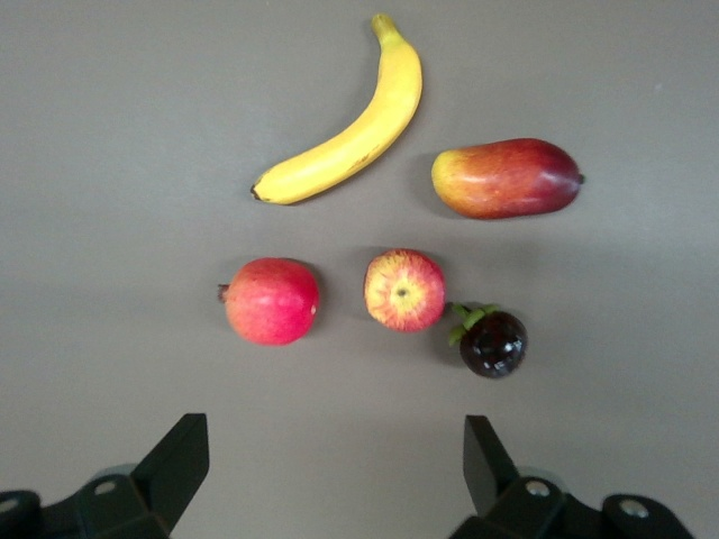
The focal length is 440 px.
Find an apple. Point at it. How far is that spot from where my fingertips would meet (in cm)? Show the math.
Where the fingertips would meet: pixel (335, 438), depth ≈ 16.4 cm
Apple: pixel (406, 286), depth ≈ 35.1 cm
Forward = object depth - fingertip depth = 35.1 - 16.4 = 18.7 cm
Right of the fingertips ≈ 4.5 cm
Down from the fingertips ≈ -5.2 cm
Distance = √(forward² + right² + down²) = √(18.7² + 4.5² + (-5.2)²) = 19.9 cm
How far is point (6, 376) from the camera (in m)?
0.44
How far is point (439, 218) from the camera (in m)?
0.40
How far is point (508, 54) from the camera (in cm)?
38.1
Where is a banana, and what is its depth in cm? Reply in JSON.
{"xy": [320, 167], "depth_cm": 36.4}
